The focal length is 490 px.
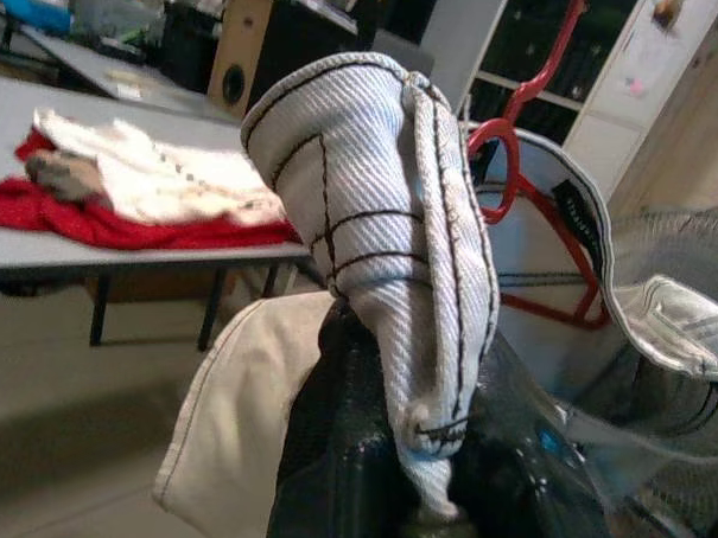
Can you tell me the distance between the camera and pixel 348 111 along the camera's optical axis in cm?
7.3

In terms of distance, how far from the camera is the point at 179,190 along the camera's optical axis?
25.38 inches

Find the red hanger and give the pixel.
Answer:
[514,160]

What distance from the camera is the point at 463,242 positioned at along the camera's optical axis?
0.06m

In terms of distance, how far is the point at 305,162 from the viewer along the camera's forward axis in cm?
7.0

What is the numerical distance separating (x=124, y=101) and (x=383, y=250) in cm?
121.5

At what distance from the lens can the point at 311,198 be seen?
69 mm

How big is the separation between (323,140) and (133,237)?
49.3 centimetres

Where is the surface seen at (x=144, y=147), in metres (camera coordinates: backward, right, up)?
(-0.733, -0.326, 0.185)

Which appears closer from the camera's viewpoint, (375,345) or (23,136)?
(375,345)

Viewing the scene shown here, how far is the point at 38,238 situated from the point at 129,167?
0.686 ft

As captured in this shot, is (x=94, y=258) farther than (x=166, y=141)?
No

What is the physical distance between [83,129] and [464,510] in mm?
792

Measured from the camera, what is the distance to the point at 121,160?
65.5cm

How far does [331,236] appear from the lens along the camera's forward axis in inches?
2.62

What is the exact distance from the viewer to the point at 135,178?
24.00 inches

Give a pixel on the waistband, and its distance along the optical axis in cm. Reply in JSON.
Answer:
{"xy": [388, 256], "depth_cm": 6.0}

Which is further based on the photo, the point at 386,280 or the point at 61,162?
the point at 61,162

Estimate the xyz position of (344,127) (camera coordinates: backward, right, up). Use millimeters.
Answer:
(-72, -2, 21)
